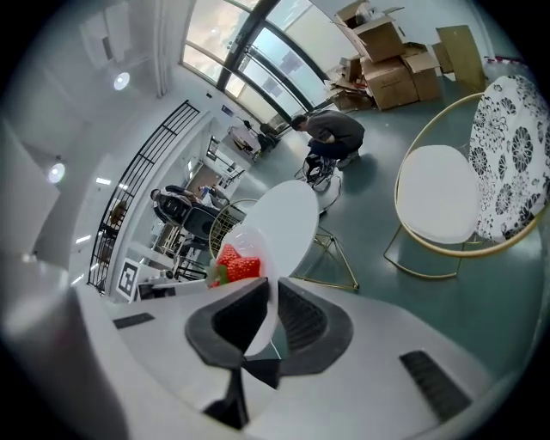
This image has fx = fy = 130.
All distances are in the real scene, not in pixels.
- Euclidean pixel x=302, y=145–pixel x=226, y=152: 3.81 m
- closer one (pixel x=368, y=192, pixel x=298, y=143): pixel x=368, y=192
- pixel x=291, y=140 camera depth: 2.94 m
- sensor-to-pixel x=226, y=152 distance: 4.85 m
- depth to pixel x=297, y=129: 1.23 m
- depth order pixel x=381, y=199 vs pixel x=302, y=145 - farther: pixel x=302, y=145
- distance from pixel x=291, y=140 to pixel x=297, y=129: 1.96 m
